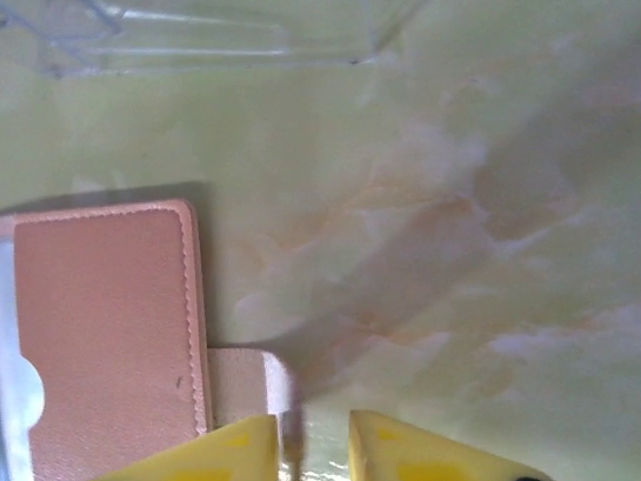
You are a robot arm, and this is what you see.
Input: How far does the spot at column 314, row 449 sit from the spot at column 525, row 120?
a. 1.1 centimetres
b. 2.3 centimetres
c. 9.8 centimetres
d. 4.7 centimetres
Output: c. 9.8 centimetres
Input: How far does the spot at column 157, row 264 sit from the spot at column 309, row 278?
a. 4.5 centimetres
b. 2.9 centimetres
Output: a. 4.5 centimetres
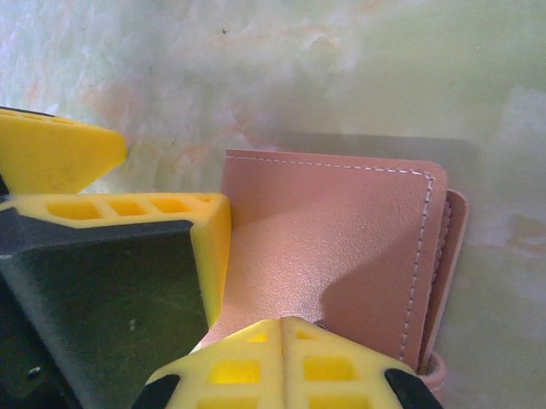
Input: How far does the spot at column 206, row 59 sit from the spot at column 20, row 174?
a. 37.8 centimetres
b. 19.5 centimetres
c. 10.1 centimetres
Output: c. 10.1 centimetres
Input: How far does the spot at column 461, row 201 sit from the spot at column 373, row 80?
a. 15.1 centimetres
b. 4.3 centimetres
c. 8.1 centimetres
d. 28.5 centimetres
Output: b. 4.3 centimetres
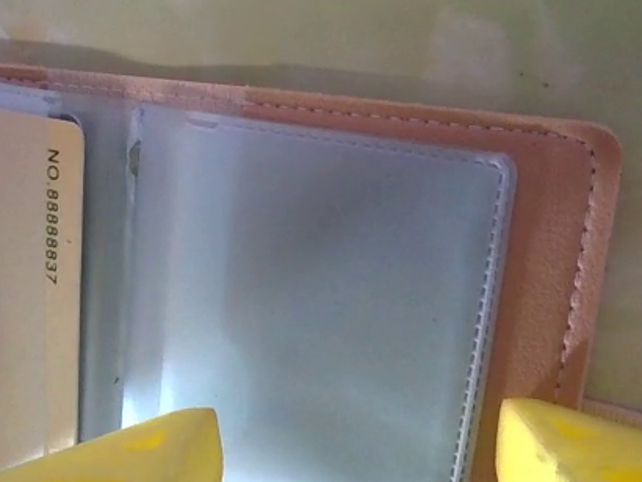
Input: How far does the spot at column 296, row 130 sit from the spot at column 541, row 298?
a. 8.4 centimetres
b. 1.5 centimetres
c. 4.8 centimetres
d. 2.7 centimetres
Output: c. 4.8 centimetres
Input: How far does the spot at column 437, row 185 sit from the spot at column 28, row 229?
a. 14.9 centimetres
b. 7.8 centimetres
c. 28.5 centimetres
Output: b. 7.8 centimetres
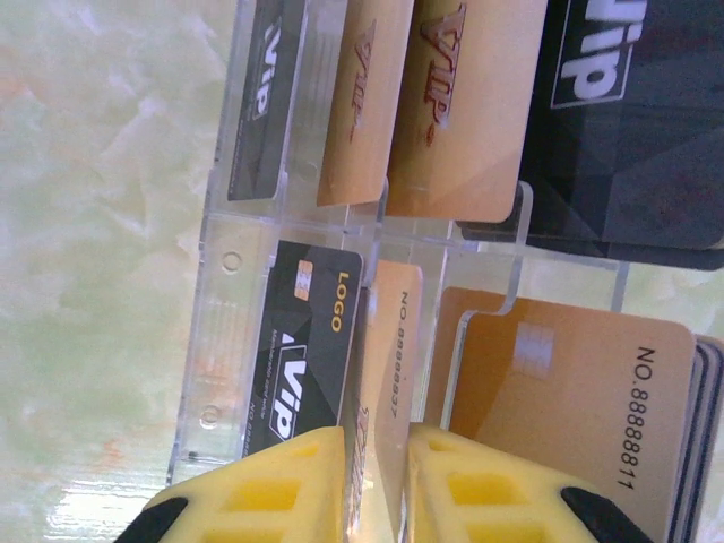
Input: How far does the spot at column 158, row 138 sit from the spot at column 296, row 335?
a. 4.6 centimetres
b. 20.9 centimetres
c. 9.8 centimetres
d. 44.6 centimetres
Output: c. 9.8 centimetres
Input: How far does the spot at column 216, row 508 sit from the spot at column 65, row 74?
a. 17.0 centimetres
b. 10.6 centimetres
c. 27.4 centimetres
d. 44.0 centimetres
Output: a. 17.0 centimetres
